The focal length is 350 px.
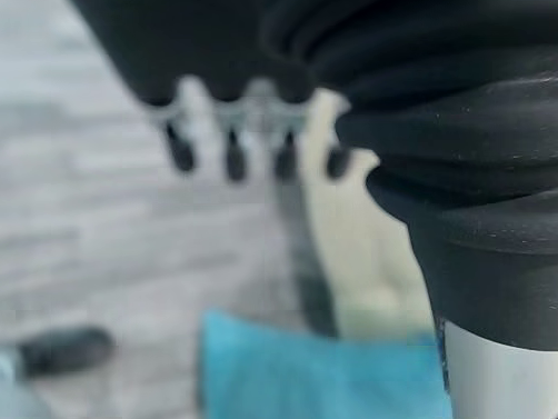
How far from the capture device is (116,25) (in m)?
0.082

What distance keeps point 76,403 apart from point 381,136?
64.5cm

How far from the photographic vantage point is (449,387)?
0.093m

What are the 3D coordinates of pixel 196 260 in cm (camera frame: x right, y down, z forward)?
(-15.8, 9.8, 65.1)

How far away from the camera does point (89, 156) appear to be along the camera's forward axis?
26.74 inches

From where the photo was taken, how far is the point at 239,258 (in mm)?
674

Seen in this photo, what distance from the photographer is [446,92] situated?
6.0 cm

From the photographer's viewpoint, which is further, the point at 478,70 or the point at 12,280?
the point at 12,280

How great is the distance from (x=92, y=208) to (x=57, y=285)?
0.149m

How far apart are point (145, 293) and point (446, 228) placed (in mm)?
618

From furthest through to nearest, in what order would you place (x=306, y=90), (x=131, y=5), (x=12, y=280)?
(x=12, y=280), (x=306, y=90), (x=131, y=5)

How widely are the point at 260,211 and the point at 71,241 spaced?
352 mm

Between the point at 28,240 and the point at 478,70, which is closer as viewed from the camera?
the point at 478,70

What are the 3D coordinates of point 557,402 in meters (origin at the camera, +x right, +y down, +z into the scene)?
(0.062, 0.043, 0.076)

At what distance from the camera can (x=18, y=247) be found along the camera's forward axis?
0.587 meters

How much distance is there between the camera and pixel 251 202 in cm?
72.3

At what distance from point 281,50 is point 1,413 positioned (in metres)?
0.260

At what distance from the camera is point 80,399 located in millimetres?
521

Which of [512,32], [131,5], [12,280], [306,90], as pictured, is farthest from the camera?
[12,280]

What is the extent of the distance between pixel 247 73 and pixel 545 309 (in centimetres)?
9.2

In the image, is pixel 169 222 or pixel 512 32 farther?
pixel 169 222

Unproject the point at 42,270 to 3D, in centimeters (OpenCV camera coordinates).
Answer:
(-40.4, 10.5, 58.2)

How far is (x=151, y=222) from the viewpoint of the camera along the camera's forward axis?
2.158ft
